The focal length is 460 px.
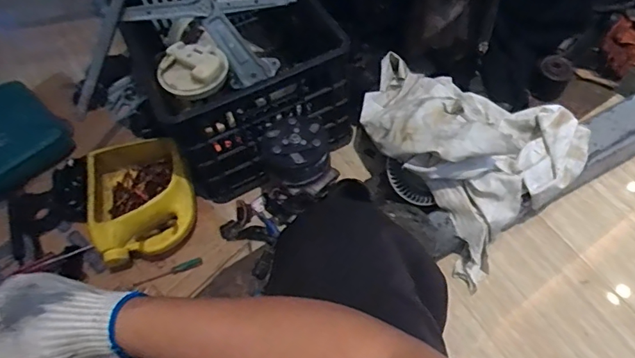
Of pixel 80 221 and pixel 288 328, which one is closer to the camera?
pixel 288 328

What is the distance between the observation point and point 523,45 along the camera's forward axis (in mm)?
1009

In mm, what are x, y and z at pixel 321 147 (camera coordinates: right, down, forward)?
(10, -55, 797)

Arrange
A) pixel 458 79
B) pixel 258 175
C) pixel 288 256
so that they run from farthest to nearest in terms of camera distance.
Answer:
pixel 458 79
pixel 258 175
pixel 288 256

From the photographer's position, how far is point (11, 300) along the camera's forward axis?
1.248 ft

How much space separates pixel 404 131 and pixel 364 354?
556 mm

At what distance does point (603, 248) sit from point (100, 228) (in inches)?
36.29

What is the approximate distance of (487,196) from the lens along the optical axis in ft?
2.609

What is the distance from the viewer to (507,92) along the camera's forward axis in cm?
106.6

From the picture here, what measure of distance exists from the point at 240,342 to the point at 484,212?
0.564 metres

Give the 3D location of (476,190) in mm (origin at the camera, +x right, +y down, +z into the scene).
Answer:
(281, 20, 794)

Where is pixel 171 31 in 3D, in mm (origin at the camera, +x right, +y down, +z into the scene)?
(-332, -341, 1106)

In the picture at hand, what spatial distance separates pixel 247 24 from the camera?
127.5cm

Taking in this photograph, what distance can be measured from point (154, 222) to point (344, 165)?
387mm

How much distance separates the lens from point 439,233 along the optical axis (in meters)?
0.836

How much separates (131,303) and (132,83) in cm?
89.4

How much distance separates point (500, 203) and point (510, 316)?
20.6 centimetres

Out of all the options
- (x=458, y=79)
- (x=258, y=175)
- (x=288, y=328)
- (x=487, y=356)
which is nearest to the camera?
(x=288, y=328)

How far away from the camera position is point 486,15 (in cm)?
93.1

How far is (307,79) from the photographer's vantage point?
2.724ft

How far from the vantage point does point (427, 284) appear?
509 mm

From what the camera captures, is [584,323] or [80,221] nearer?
[584,323]
